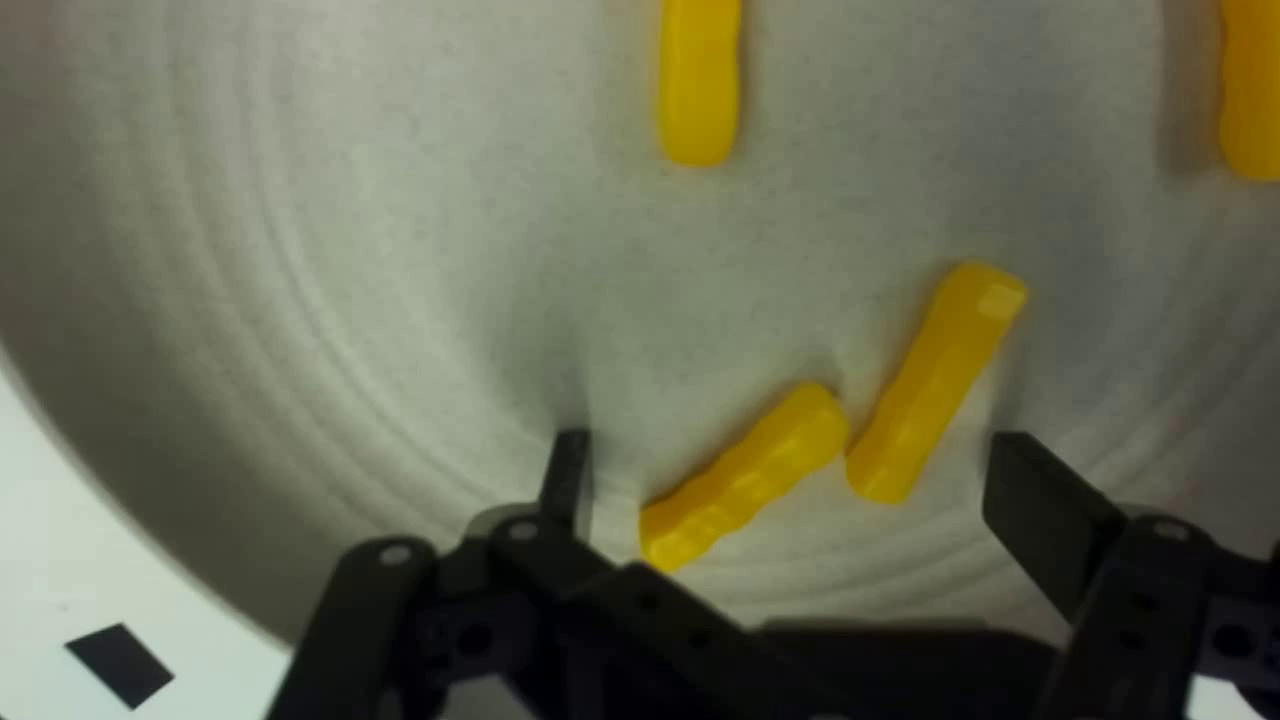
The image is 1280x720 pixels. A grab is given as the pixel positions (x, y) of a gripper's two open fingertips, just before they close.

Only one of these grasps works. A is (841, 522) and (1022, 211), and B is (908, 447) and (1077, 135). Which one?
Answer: A

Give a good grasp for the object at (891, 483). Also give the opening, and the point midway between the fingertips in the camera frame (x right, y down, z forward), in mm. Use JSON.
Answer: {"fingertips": [[833, 352], [1001, 399]], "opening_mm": 38, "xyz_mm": [56, 3, 150]}

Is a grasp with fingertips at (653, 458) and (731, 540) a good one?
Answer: Yes

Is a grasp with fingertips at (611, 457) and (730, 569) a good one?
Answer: Yes

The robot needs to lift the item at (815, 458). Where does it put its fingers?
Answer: [[686, 411], [787, 517]]

